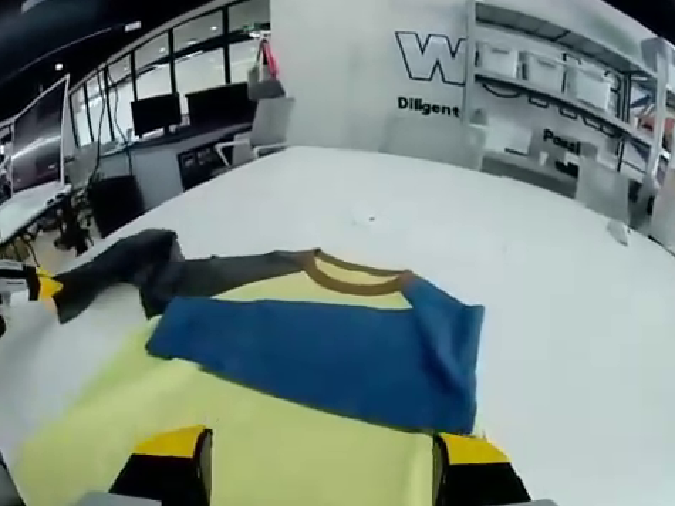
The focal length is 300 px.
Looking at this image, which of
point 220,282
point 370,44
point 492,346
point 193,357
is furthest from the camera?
point 370,44

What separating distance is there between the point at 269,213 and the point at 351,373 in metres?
0.37

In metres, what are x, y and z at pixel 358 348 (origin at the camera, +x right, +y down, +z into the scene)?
(0.020, 0.085, 0.256)

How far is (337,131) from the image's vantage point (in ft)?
8.65

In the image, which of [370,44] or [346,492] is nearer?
[346,492]

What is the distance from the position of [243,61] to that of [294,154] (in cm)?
302.0

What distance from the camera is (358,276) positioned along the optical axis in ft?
1.17

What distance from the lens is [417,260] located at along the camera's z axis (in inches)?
15.64

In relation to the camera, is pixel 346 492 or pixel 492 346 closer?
pixel 346 492

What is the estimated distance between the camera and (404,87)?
2302 mm

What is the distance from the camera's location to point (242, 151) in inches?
86.58

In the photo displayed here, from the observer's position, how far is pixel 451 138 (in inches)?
45.07

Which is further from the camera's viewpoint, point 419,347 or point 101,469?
point 419,347

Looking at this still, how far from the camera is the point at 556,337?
0.27 metres

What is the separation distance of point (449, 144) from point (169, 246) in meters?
1.15

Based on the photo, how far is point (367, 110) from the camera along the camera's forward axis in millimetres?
2487

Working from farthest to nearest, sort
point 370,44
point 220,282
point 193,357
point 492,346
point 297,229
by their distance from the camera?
point 370,44, point 297,229, point 220,282, point 492,346, point 193,357

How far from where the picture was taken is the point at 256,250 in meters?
0.41

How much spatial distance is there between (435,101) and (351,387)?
8.703ft

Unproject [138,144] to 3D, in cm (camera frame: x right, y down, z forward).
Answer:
(-172.6, -105.3, 213.0)

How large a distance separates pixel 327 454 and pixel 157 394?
0.15 meters

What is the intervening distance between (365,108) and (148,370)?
2.70m

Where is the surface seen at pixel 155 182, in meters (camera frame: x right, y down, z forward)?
(-1.380, -0.598, 1.975)
